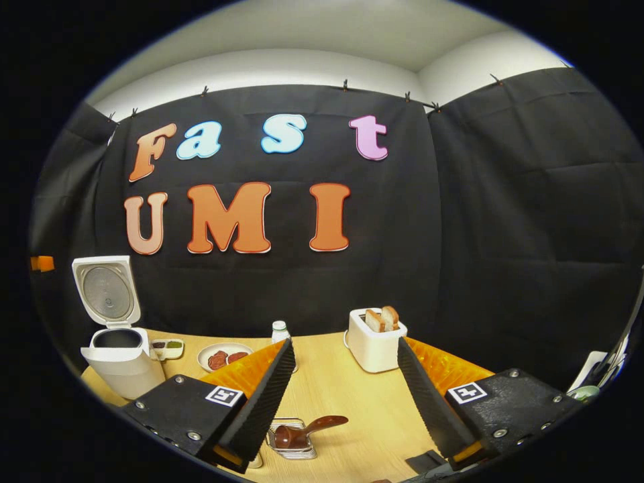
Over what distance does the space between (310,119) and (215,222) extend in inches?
26.49

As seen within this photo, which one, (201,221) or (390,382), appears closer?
(390,382)

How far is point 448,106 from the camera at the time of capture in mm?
825

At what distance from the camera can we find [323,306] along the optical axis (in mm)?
901

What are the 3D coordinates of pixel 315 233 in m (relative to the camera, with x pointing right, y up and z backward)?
(-0.027, 0.036, -0.888)

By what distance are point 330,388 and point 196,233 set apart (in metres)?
0.802

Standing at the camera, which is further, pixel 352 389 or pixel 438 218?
pixel 438 218

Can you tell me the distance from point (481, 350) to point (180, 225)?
140.3 cm

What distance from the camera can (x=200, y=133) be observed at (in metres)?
0.788

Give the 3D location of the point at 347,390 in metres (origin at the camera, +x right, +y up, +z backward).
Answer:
(0.053, -0.433, -0.428)

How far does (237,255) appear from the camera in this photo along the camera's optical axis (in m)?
0.837

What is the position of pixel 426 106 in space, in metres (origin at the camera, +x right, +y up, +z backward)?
(0.613, 0.962, -0.968)

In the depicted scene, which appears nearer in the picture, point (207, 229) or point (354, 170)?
point (207, 229)

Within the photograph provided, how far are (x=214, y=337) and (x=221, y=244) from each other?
49.0 cm

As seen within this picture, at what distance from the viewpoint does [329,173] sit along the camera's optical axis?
88.8 centimetres

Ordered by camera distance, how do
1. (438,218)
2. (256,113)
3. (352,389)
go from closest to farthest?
(352,389) < (256,113) < (438,218)

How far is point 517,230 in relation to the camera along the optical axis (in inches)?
21.33

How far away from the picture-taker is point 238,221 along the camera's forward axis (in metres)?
0.831

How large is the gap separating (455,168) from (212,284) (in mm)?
1268

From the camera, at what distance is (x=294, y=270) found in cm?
87.8

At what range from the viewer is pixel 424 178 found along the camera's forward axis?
94.9cm

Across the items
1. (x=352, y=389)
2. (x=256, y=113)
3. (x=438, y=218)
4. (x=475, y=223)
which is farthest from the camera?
(x=438, y=218)

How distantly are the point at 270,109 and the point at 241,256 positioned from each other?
30.95 inches
